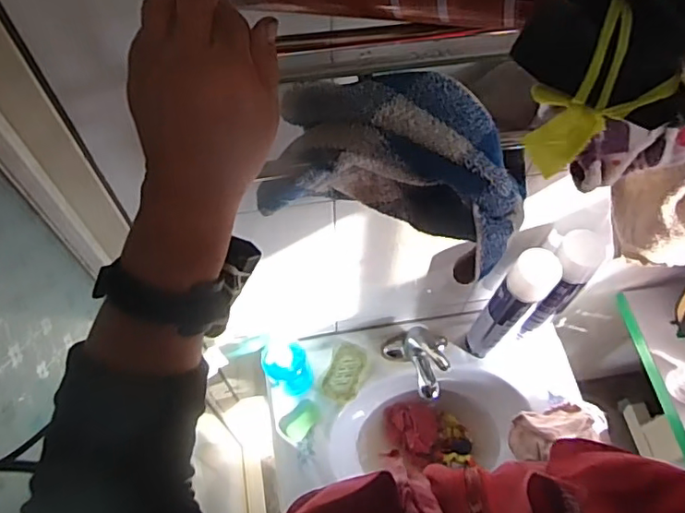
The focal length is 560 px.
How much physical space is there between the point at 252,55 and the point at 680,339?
1038mm

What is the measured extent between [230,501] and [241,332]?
69.0cm

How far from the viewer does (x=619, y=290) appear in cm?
112.3

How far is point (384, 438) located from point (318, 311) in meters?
0.269

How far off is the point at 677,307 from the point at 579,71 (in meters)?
0.993

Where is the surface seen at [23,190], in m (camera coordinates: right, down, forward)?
(-0.305, -0.063, 0.539)

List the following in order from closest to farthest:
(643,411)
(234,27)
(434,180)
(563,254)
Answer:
1. (234,27)
2. (434,180)
3. (563,254)
4. (643,411)

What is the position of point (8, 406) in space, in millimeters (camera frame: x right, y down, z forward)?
(-280, 126, 473)

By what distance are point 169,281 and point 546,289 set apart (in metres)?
0.590

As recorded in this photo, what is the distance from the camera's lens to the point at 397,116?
424mm

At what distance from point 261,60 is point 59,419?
0.824 feet

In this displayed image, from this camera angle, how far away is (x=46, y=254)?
0.574m

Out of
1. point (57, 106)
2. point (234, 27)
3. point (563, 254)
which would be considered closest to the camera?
point (234, 27)

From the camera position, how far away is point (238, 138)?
12.64 inches

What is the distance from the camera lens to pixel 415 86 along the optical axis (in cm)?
43.6

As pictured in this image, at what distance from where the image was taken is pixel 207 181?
31.8 cm

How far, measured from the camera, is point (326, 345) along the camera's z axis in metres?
1.056

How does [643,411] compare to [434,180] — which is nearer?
[434,180]

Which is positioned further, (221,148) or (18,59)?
(18,59)

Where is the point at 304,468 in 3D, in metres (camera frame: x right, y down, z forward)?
(-0.067, 0.371, 0.988)

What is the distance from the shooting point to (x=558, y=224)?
0.839 meters

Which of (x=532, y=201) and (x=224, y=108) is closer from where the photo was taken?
(x=224, y=108)

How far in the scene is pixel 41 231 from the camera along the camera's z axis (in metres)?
0.569
